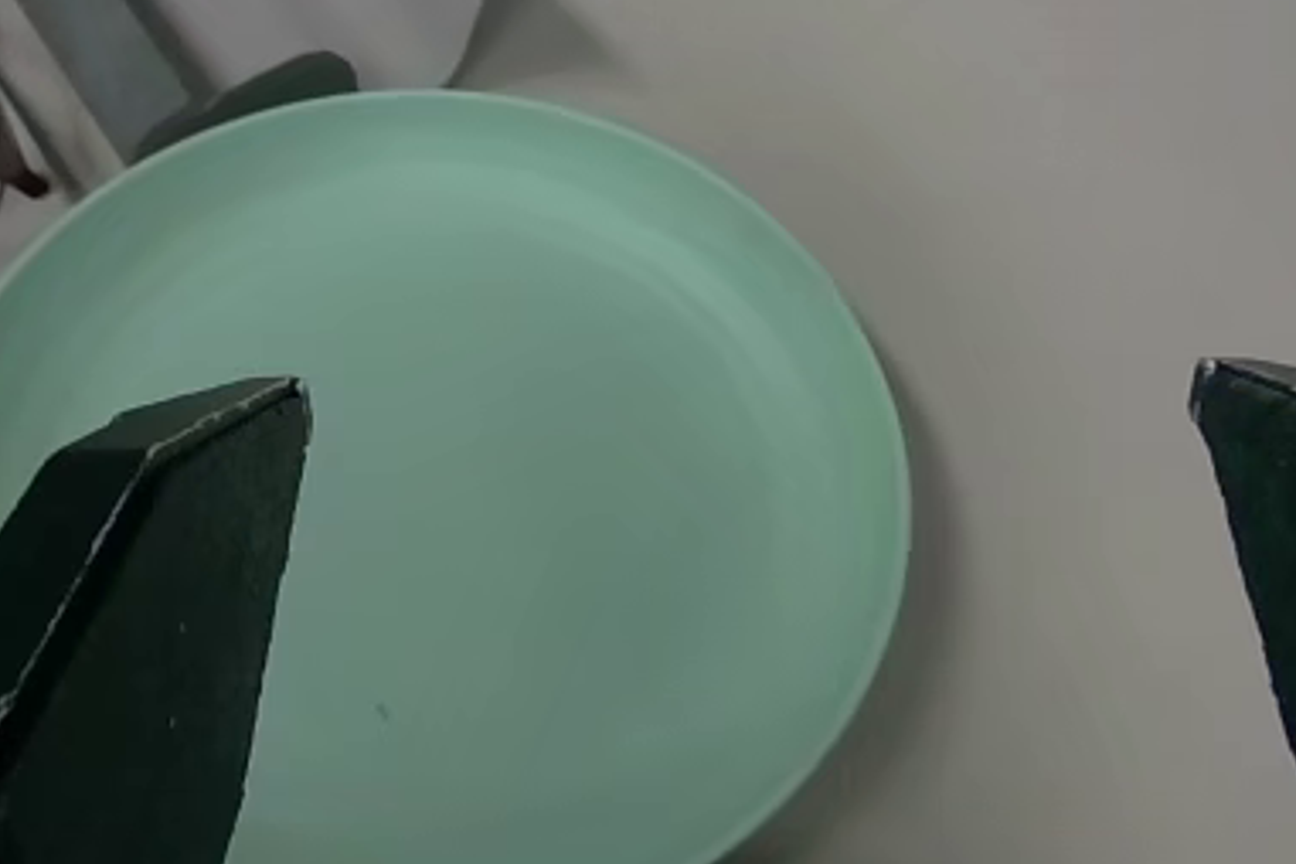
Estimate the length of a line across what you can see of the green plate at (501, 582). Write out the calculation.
Physical size ≈ 17.4 cm
Endpoints: (130, 170), (735, 843)
Apparent size = √((735 - 130)² + (843 - 170)²) = 905 px
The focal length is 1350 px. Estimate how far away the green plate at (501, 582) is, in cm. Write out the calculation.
Distance from the camera = focal length · physical size / apparent size = 1350 · 17.4 / 905 = 26.0 cm
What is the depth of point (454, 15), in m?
0.339
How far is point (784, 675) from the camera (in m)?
0.241
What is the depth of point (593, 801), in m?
0.224
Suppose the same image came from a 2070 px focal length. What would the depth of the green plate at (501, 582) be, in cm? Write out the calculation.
Distance from the camera = focal length · physical size / apparent size = 2070 · 17.4 / 905 = 39.8 cm
